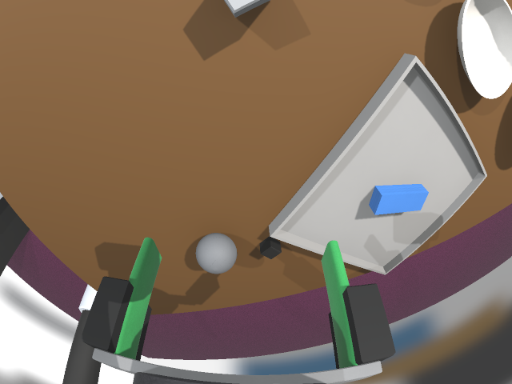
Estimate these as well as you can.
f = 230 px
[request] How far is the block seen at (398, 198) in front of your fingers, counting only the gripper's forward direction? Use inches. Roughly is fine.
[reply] 3 inches
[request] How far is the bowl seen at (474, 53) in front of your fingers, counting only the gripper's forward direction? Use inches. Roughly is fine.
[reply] 4 inches
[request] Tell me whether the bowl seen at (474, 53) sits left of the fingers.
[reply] No
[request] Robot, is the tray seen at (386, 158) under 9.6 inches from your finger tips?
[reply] Yes
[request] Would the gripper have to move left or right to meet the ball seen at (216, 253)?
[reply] Left
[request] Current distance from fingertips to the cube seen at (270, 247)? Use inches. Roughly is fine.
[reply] 4 inches
